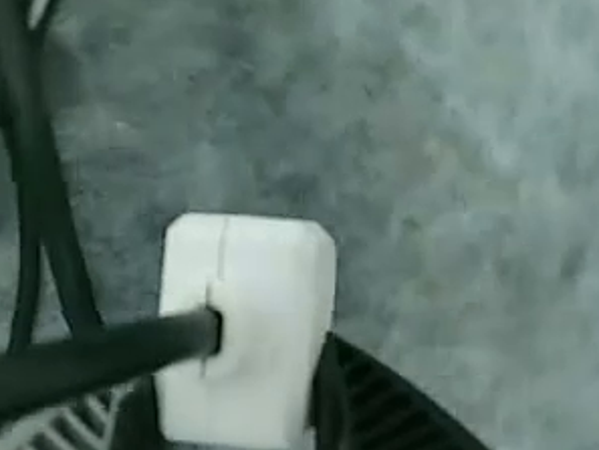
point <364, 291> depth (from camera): 4.9 inches.
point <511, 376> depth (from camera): 5.1 inches.
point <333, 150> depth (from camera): 4.7 inches.
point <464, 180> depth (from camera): 4.8 inches.
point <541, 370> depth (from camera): 5.1 inches.
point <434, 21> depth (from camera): 4.5 inches.
